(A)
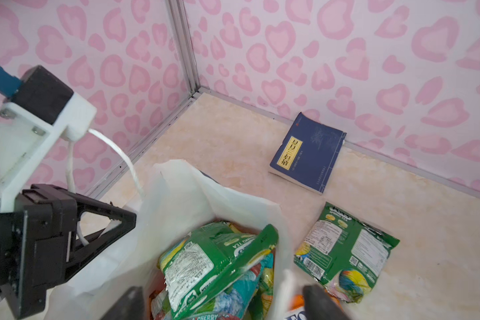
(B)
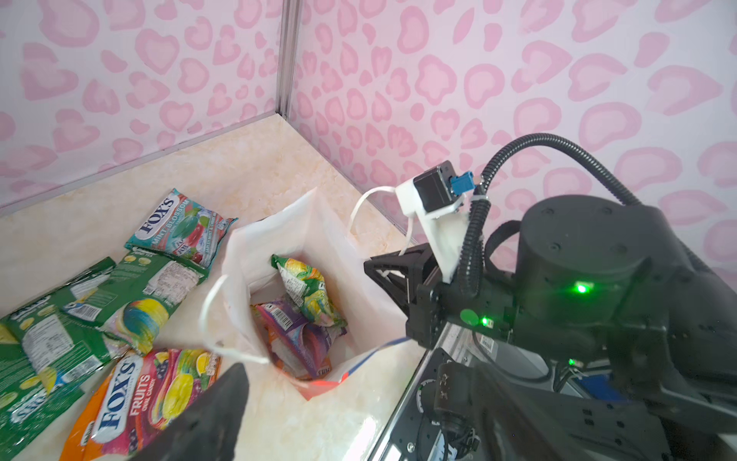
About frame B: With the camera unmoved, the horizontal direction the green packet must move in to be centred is right.
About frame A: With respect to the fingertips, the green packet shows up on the right side of the frame.
